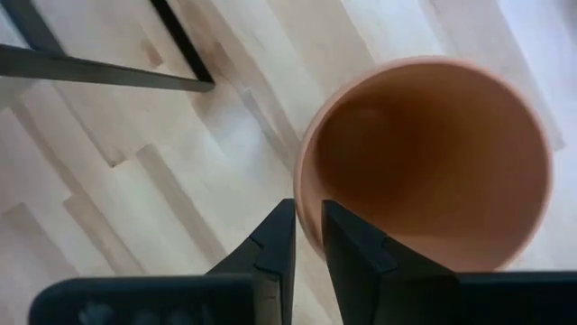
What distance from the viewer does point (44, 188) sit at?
25.0 cm

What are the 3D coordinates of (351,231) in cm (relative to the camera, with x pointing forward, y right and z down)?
(8.0, 1.7, 1.9)

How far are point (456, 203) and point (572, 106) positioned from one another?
15.5cm

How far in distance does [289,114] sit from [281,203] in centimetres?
13.5

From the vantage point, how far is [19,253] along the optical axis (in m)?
0.264

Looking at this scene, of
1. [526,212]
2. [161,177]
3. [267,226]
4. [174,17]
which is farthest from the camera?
[161,177]

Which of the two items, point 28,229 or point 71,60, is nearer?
point 71,60

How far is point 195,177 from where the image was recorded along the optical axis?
239mm

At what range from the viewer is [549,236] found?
0.230 meters

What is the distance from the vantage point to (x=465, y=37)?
207mm

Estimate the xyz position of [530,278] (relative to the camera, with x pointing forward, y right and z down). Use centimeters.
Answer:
(3.6, 3.0, 1.4)

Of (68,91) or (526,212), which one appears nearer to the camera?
(526,212)

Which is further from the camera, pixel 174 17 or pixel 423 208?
pixel 174 17

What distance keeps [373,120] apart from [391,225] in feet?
0.264

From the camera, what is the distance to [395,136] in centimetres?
20.8

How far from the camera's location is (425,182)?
0.172 metres

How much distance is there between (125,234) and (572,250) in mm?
368

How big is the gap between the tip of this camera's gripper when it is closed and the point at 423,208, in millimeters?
84

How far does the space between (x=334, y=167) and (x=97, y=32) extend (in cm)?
21.0

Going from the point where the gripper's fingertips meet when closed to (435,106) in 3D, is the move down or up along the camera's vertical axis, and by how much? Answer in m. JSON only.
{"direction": "up", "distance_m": 0.048}

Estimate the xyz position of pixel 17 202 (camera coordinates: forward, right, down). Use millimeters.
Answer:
(255, -238, 35)

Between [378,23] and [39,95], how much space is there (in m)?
0.273

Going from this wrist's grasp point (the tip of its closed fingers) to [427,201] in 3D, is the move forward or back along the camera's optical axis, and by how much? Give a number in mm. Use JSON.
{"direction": "forward", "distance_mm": 52}

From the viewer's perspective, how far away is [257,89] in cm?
22.3

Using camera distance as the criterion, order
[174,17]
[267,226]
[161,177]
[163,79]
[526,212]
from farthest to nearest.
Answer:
[161,177]
[174,17]
[163,79]
[526,212]
[267,226]

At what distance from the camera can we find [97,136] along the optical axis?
9.40 inches

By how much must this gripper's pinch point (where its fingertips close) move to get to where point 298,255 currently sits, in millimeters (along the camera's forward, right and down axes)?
(136, -1, 59)
